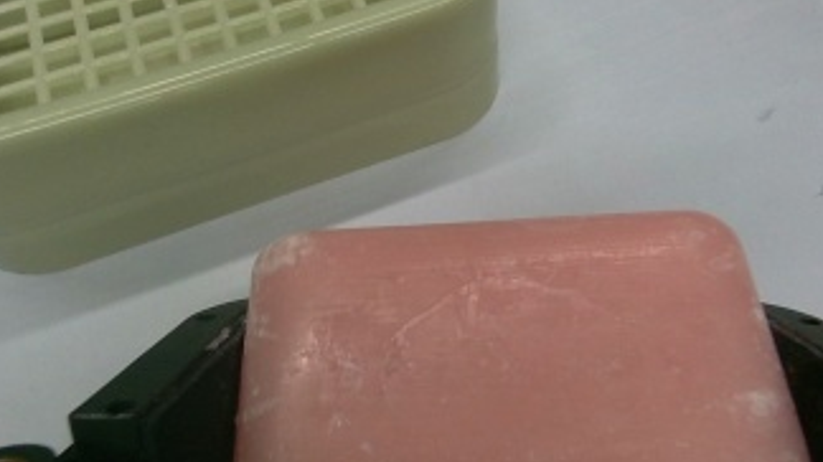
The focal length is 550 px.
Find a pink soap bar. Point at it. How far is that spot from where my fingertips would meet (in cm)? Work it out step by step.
Where the fingertips would meet: at (489, 334), depth ~ 11.4 cm
Pink soap bar: at (519, 430), depth ~ 6.8 cm
Forward = object depth - fingertip depth = 6.8 - 11.4 = -4.6 cm
Right of the fingertips ~ 0.0 cm
Down from the fingertips ~ 0.9 cm
Total distance = sqrt(forward**2 + right**2 + down**2) = sqrt((-4.6)**2 + 0.0**2 + 0.9**2) = 4.7 cm
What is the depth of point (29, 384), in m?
0.105
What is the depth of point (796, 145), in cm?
12.3
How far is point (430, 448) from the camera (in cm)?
6.7
